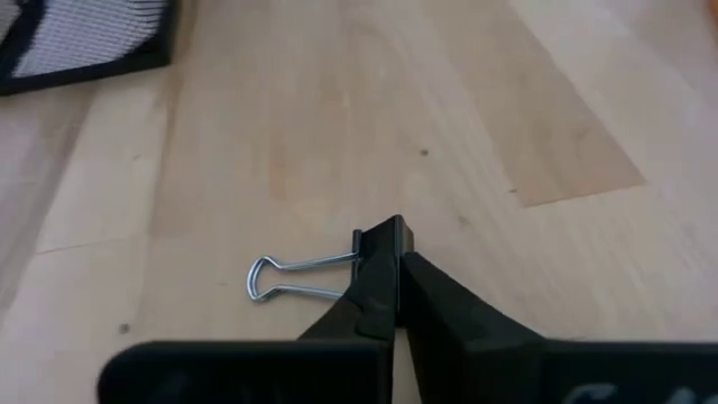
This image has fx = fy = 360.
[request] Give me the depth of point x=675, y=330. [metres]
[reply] 0.104 m.
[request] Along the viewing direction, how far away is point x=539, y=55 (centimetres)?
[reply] 17.6 cm.
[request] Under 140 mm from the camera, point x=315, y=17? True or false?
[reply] False.
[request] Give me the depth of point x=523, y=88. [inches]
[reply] 6.5 in.
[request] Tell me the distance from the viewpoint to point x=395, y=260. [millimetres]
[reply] 97 mm.
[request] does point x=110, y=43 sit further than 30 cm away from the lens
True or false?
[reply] False.
